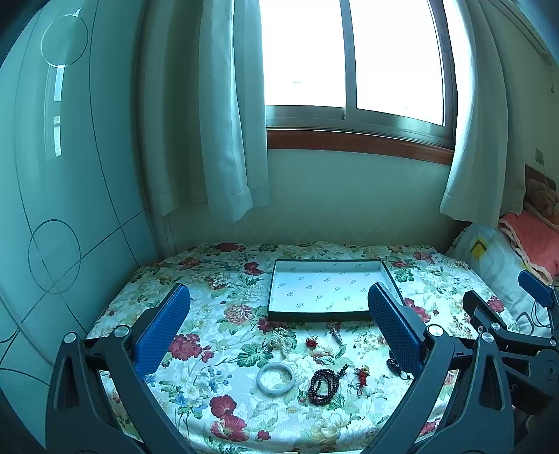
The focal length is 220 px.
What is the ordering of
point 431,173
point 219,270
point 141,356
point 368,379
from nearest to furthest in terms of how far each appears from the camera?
1. point 141,356
2. point 368,379
3. point 219,270
4. point 431,173

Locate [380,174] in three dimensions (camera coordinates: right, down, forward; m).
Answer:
(0.391, -0.197, 0.749)

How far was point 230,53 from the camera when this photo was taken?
0.451m

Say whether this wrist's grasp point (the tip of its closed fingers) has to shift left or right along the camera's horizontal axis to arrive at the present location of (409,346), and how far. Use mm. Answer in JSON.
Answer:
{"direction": "right", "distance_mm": 55}

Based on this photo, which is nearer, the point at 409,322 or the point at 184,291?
the point at 409,322

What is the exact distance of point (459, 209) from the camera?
1.966 ft

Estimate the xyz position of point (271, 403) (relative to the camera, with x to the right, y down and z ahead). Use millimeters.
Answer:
(-14, 303, 276)

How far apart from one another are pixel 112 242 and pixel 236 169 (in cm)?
49.5

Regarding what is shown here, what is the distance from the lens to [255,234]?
0.862 m

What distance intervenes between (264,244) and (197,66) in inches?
27.21

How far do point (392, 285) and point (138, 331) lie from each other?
0.586 m

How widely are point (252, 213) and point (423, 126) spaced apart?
0.866 metres

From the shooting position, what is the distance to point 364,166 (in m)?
0.740

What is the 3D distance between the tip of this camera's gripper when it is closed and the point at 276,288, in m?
0.452

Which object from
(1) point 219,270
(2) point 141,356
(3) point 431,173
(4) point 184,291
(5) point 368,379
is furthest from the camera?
(3) point 431,173

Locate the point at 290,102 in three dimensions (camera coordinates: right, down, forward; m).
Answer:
(0.045, -0.515, 0.797)

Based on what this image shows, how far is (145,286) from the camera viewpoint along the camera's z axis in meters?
0.545

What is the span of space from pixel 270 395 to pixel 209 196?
0.528m

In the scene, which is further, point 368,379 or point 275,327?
point 275,327

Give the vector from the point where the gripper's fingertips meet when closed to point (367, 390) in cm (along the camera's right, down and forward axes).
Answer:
(15.9, 26.4, 15.0)

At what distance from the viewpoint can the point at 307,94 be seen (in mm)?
774

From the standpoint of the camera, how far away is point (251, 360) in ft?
1.183

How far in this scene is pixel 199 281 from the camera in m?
0.586

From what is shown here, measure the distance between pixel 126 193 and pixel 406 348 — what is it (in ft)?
2.811

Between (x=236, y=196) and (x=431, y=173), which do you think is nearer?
(x=236, y=196)

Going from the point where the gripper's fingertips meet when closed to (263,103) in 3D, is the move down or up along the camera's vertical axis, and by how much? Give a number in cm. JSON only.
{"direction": "up", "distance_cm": 42.2}

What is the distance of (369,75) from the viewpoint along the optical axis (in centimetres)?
69.4
